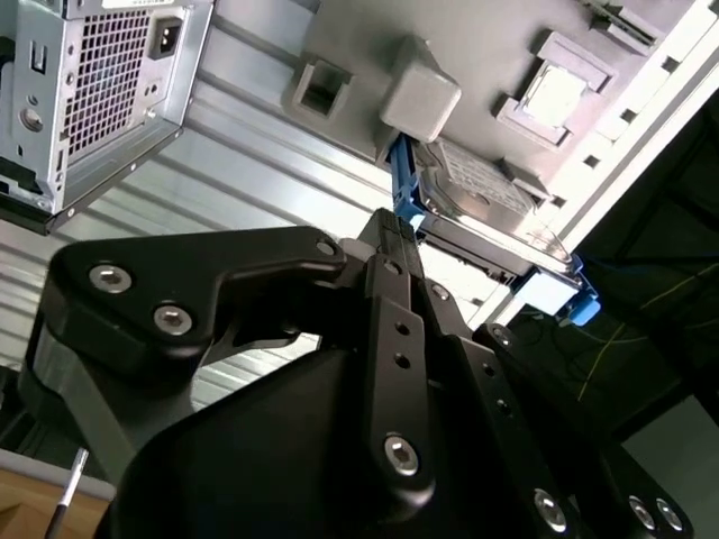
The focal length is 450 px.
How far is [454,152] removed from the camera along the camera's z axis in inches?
12.21

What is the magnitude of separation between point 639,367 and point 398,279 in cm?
173.3

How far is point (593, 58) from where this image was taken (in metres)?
0.294

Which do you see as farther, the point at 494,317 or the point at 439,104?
the point at 494,317

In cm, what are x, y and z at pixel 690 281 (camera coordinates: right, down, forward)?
(101.1, 4.2, 133.7)

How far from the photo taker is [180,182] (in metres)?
0.378

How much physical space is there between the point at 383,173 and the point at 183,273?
29.9cm

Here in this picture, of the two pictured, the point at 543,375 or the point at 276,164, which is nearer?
the point at 543,375

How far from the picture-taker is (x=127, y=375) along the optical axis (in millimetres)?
69

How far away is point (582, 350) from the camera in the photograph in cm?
149.7

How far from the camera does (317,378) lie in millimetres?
82

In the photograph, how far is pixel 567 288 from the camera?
0.744 feet

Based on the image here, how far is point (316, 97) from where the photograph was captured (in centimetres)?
30.5

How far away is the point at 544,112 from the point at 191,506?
332 mm

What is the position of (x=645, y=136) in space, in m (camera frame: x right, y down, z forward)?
(0.221, -0.101, 0.339)

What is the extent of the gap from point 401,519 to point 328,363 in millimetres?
33

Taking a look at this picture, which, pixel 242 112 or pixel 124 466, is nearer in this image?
pixel 124 466
